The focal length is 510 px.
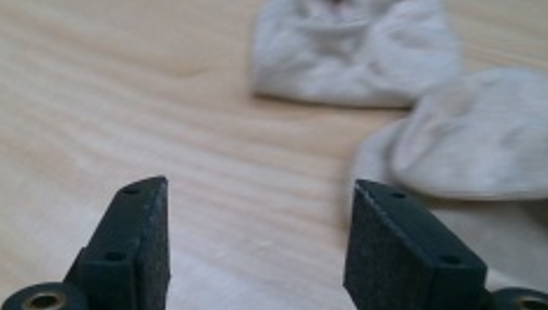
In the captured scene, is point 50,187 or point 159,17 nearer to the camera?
point 50,187

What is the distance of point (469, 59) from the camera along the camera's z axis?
24.1 centimetres

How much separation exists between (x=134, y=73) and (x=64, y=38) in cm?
4.0

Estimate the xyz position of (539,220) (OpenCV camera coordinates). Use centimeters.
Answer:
(8.1, 2.1, 16.4)

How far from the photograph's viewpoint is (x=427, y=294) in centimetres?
7.5

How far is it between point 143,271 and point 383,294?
0.04 metres

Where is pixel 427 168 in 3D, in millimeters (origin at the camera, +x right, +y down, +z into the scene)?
(47, 5, 163)

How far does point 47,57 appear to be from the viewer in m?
0.21

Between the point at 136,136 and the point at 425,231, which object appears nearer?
the point at 425,231

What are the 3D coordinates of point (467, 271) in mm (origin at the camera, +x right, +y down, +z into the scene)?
(27, 17, 74)

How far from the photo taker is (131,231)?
7.9 centimetres

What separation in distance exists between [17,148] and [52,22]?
7.9 centimetres

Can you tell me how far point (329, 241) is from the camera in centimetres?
16.3

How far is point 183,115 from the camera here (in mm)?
194

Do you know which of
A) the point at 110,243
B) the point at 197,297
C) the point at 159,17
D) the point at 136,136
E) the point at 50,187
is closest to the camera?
the point at 110,243

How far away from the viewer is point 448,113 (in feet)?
0.62

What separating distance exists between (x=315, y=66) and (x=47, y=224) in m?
0.12

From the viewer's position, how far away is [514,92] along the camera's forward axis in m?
0.19

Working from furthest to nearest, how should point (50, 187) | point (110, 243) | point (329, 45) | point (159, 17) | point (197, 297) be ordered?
point (159, 17) → point (329, 45) → point (50, 187) → point (197, 297) → point (110, 243)

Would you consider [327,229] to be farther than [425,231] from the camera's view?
Yes

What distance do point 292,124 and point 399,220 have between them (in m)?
0.11

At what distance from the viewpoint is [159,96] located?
20.0cm

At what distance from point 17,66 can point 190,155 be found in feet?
0.29
